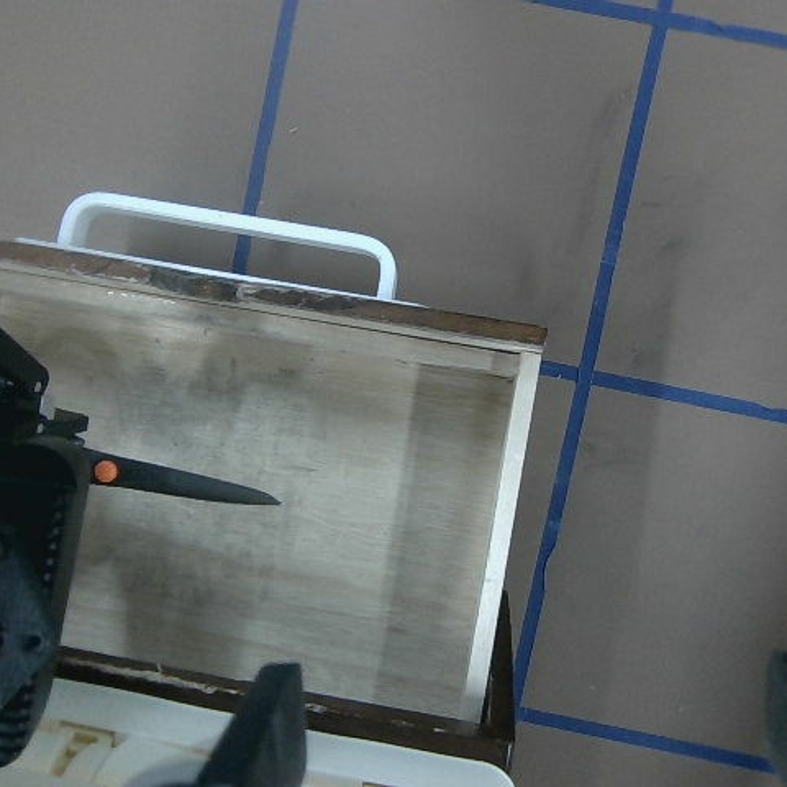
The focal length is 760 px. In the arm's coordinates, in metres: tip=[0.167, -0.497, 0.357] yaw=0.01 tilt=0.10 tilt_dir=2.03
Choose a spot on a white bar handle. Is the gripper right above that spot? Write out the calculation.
White bar handle: at (86, 209)
Going straight down, the gripper lands at: (519, 514)
Gap right in the picture ≈ -0.215 m
Gap up in the picture ≈ 0.154 m
Picture right, in the arm's axes = (cos(yaw), sin(yaw)) = (cos(0.01), sin(0.01)) = (1.000, 0.010)
Picture up, in the arm's axes = (-sin(yaw), cos(yaw)) = (-0.010, 1.000)
Move = gap right * picture right + gap up * picture up = -0.215 * (1.000, 0.010) + 0.154 * (-0.010, 1.000) = (-0.217, 0.152) m
New position = tip + move = (0.167, -0.497) + (-0.217, 0.152) = (-0.050, -0.345) m
Length of the move = sqrt((-0.217)^2 + 0.152^2) = 0.265 m
Lined up (within 0.02 m)? 0.265 >= 0.02, so no
